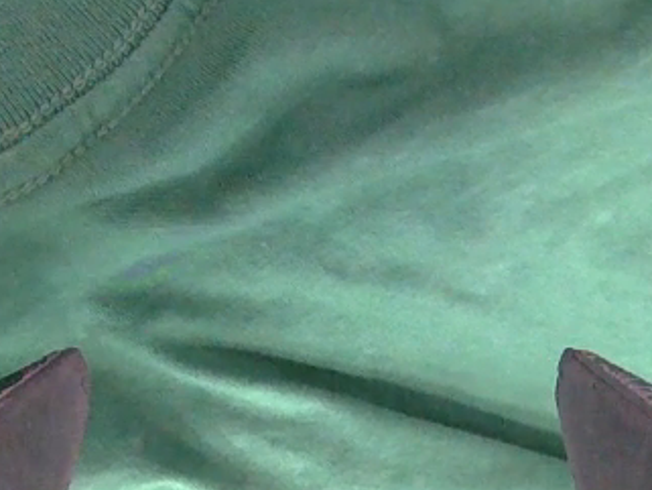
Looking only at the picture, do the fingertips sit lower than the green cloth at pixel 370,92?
yes
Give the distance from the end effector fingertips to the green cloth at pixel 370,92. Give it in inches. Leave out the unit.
2.2
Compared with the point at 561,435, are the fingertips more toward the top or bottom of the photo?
top
